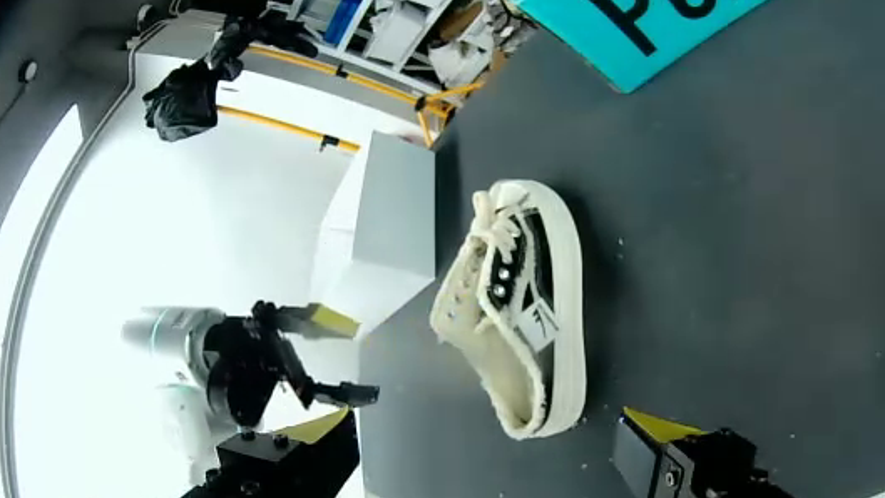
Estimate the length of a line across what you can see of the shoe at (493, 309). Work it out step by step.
Actual size ≈ 14.1 cm
Edge pixels: (430, 312), (580, 307)
Size in the image = √((580 - 430)² + (312 - 307)²) = 150 px
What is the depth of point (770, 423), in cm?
16.2
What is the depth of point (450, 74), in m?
2.19
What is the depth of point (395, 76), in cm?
203.6
